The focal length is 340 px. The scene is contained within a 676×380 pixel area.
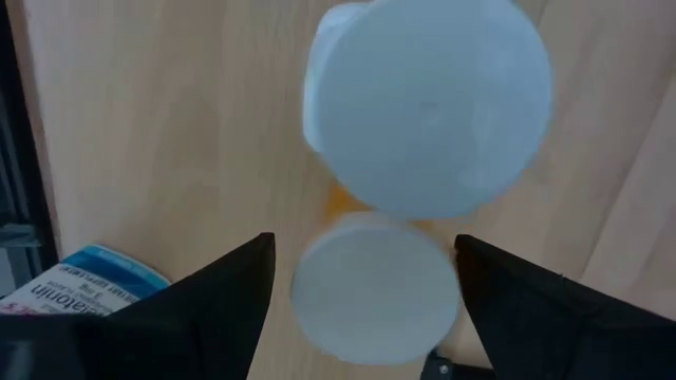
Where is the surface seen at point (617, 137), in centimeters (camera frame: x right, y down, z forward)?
(22.3, -4.5, 27.2)

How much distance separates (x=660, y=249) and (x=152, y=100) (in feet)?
1.341

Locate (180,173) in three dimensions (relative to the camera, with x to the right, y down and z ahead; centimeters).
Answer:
(-7.2, -0.9, 15.4)

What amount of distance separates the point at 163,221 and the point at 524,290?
0.154 meters

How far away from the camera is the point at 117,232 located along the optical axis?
0.550 ft

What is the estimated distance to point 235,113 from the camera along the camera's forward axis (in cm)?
14.2

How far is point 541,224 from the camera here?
0.303 meters

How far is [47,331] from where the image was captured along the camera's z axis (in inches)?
1.34

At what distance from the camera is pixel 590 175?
0.284 meters

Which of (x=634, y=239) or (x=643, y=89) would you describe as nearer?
(x=643, y=89)

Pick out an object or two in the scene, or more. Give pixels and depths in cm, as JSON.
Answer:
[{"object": "white-capped orange bottle", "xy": [372, 298], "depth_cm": 8.6}]

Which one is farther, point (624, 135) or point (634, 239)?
point (634, 239)

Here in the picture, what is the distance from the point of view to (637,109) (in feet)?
0.864

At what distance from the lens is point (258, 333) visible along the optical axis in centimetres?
8.9

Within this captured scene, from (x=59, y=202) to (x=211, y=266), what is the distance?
0.138 m

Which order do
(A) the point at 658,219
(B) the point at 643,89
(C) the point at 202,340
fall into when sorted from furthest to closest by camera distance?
(A) the point at 658,219 > (B) the point at 643,89 > (C) the point at 202,340

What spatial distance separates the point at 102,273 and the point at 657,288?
17.30 inches

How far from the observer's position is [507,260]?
84 mm
